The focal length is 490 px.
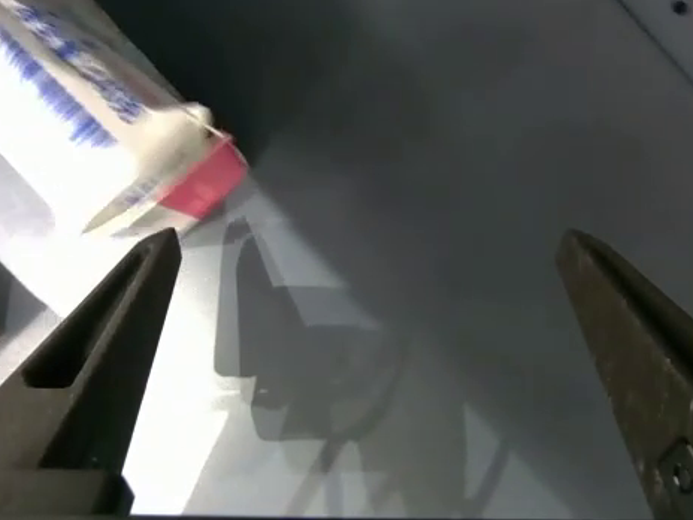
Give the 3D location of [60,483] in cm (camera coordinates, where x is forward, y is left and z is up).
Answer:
(6.1, 3.7, -2.9)

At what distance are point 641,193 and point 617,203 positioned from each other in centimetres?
1.1

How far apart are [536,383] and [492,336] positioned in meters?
0.03

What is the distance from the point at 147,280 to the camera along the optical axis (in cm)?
10.4

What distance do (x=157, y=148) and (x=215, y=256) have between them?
0.197 feet

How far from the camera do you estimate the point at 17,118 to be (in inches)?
4.62

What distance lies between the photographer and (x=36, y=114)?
4.58 inches

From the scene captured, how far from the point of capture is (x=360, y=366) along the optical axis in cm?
18.0

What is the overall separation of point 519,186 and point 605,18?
0.07m

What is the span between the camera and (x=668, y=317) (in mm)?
92

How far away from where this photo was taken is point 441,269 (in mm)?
187

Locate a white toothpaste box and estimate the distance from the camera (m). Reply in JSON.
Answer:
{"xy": [108, 84], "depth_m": 0.120}

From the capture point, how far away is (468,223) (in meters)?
0.19

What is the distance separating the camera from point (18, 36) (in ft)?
0.38

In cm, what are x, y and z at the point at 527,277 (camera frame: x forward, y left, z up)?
(19.2, -7.1, -0.7)
